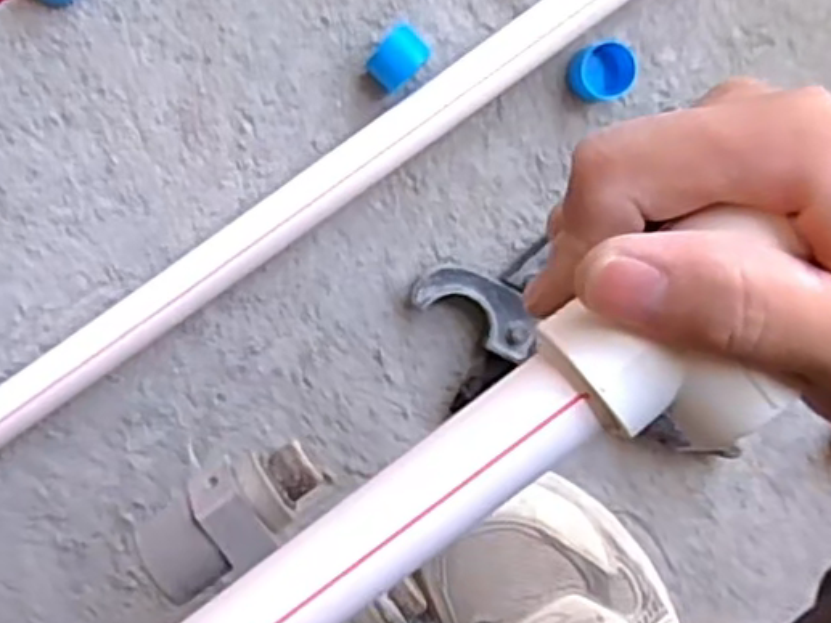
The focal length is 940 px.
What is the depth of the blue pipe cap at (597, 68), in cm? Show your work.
Edge pixels: (565, 72), (637, 72)
Physical size ≈ 3.6 cm
Apparent size = 637 - 565 = 72 px
Distance = focal length * physical size / apparent size = 940 * 3.6 / 72 = 47.0 cm
